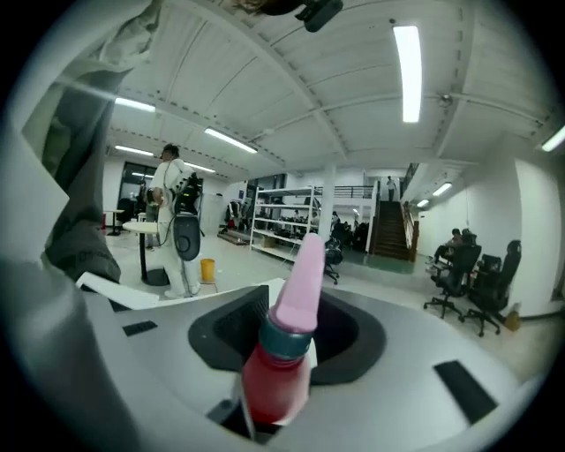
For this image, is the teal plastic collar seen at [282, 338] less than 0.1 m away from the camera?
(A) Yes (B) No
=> A
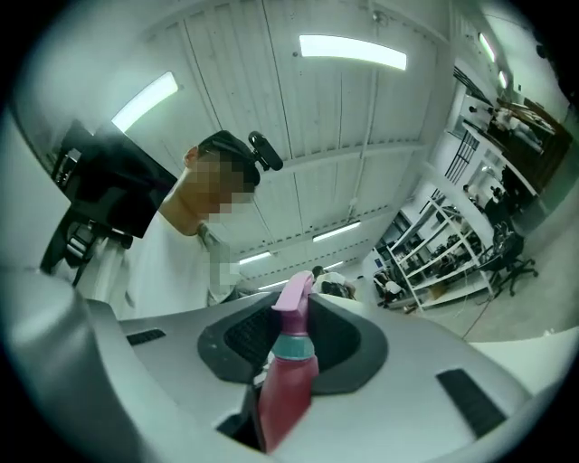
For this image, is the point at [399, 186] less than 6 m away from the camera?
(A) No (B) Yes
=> B
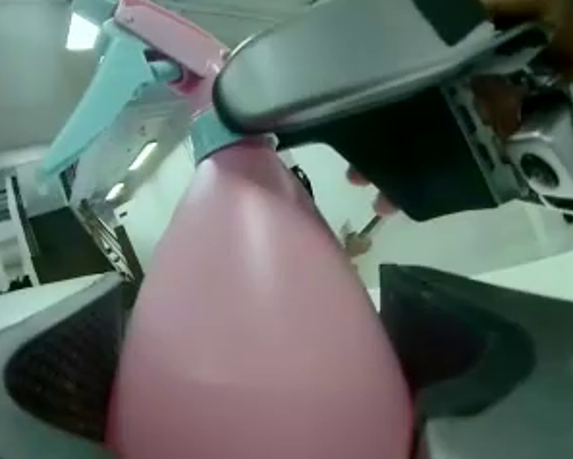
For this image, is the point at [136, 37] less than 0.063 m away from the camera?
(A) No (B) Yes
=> A
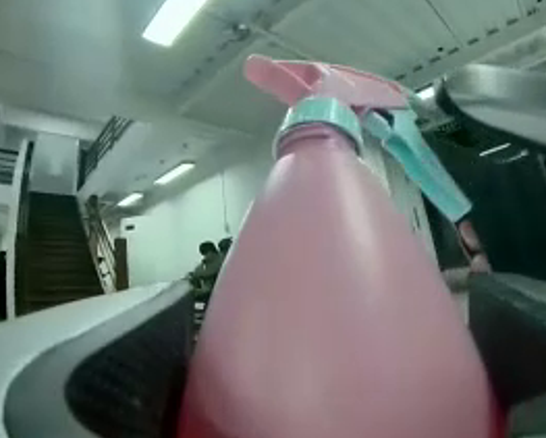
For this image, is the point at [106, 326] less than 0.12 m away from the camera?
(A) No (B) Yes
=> B
